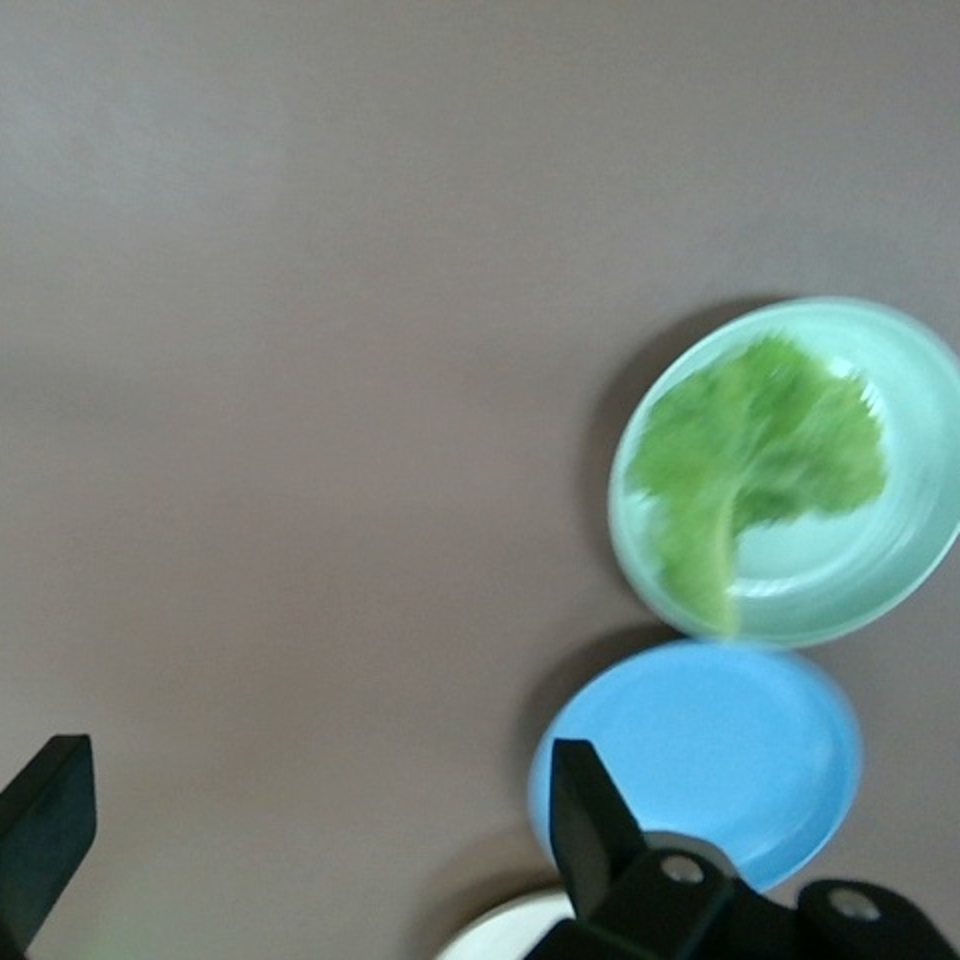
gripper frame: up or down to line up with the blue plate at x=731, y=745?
Down.

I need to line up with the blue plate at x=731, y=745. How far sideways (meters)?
Right 0.242 m.

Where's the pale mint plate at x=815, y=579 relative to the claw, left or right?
Right.

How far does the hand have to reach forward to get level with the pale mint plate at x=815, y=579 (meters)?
0.295 m.

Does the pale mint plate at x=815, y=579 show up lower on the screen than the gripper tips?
No.

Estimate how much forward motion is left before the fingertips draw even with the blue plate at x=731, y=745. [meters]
0.322 m.

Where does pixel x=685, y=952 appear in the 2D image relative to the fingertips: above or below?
Below.

